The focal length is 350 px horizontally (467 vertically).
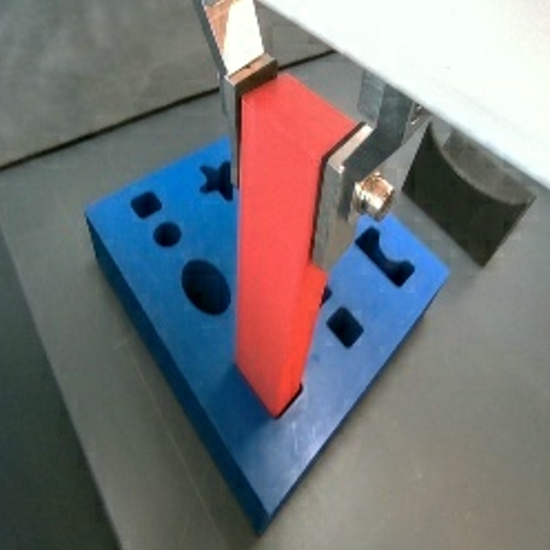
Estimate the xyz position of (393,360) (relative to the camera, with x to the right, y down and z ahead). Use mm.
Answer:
(109, 59, 320)

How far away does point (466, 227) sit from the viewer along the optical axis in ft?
1.321

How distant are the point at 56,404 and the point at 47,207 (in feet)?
0.566

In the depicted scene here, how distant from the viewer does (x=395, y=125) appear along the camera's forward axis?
3.93 inches

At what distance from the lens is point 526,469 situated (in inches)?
11.33

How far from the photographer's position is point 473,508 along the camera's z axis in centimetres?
26.4

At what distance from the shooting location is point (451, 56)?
68mm

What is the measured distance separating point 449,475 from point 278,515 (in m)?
0.140

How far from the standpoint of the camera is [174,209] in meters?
0.298

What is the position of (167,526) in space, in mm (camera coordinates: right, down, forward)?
(-71, 124, 224)

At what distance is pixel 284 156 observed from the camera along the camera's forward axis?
0.409ft

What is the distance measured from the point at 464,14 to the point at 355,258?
0.242 metres

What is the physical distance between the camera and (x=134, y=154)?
0.404 metres

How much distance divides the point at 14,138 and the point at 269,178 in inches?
14.20

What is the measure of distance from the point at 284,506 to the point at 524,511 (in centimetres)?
18.8

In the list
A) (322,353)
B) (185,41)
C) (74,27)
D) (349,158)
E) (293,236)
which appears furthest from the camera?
(185,41)

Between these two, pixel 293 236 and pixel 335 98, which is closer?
pixel 293 236

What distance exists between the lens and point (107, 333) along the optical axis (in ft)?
0.935

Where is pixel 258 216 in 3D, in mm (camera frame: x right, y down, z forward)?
(-7, -19, 151)

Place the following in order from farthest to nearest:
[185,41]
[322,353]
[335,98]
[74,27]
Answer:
[335,98]
[185,41]
[74,27]
[322,353]

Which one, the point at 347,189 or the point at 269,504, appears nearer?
the point at 347,189

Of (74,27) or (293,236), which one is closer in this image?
(293,236)

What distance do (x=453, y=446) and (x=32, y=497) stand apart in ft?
0.998
